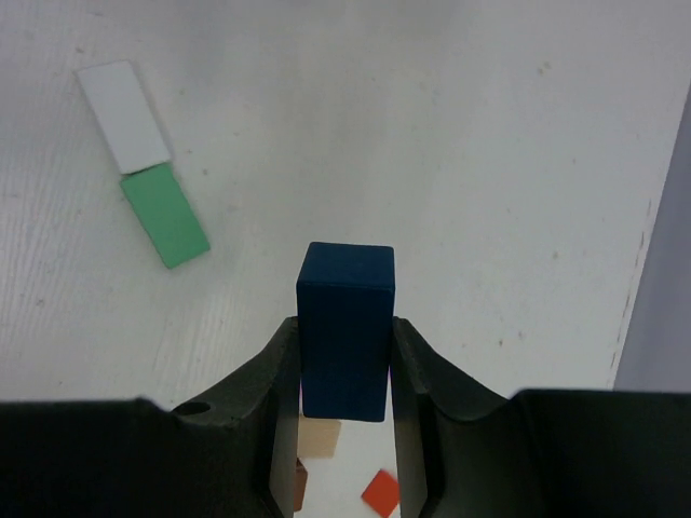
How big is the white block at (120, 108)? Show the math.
Real size ~ 6.1 cm
Edge pixels: (102, 65), (145, 167)
Size in pixels = sqrt((145 - 102)**2 + (167 - 65)**2) = 111 px
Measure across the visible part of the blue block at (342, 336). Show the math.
Real size ~ 6.2 cm
Edge pixels: (338, 418), (348, 245)
Size in pixels = sqrt((348 - 338)**2 + (418 - 245)**2) = 173 px
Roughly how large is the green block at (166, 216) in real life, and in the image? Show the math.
Real size ~ 5.9 cm
Edge pixels: (143, 170), (187, 259)
Size in pixels = sqrt((187 - 143)**2 + (259 - 170)**2) = 99 px
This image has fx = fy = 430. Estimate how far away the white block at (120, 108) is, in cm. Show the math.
Distance = focal length * real size / size in pixels = 430 * 6.1 / 111 = 23.6 cm
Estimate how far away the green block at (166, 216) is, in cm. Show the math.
Distance = focal length * real size / size in pixels = 430 * 5.9 / 99 = 25.6 cm
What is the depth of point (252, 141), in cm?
28.7
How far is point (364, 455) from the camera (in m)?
0.348
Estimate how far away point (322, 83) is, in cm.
30.4
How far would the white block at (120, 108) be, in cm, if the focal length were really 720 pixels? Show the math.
Distance = focal length * real size / size in pixels = 720 * 6.1 / 111 = 39.6 cm
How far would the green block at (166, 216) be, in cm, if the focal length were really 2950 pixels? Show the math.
Distance = focal length * real size / size in pixels = 2950 * 5.9 / 99 = 175.8 cm
